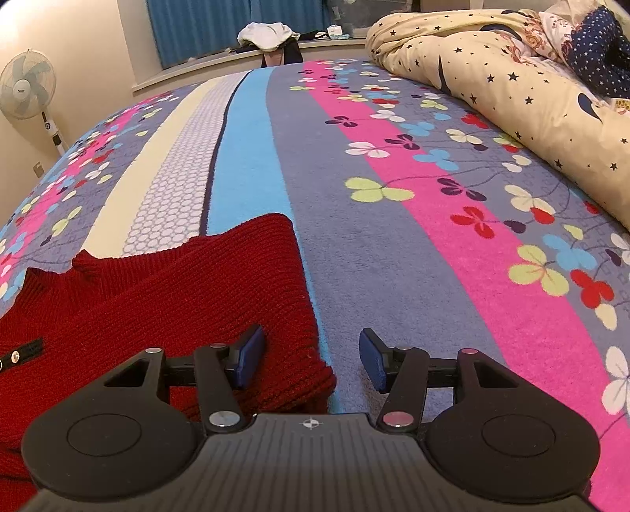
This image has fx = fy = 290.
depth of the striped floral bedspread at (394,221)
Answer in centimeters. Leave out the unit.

28

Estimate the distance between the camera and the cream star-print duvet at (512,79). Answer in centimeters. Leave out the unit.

39

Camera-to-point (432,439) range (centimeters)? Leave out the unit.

5

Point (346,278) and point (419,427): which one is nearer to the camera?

point (419,427)

